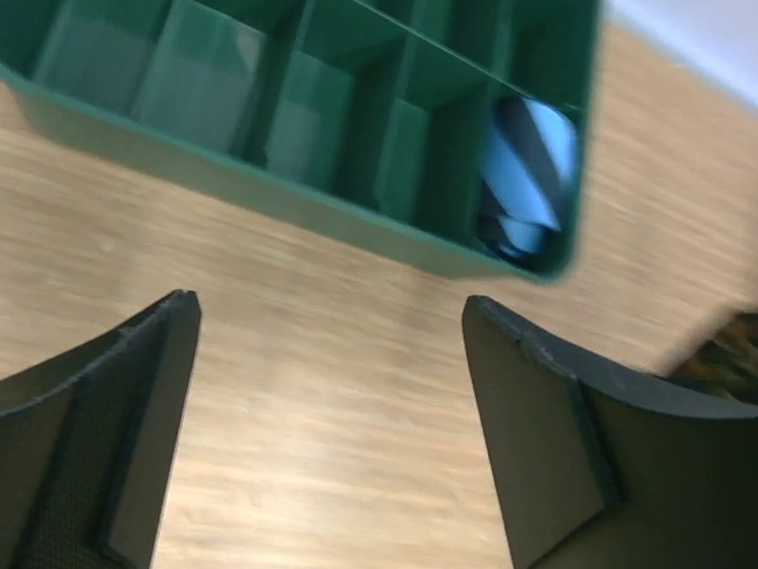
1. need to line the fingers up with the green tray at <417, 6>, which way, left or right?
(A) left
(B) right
B
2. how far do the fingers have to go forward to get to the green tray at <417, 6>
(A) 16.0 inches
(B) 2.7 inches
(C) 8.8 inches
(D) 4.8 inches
C
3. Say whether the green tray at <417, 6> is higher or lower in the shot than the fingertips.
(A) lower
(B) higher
B
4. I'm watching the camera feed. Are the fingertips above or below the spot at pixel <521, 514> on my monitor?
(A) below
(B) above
B
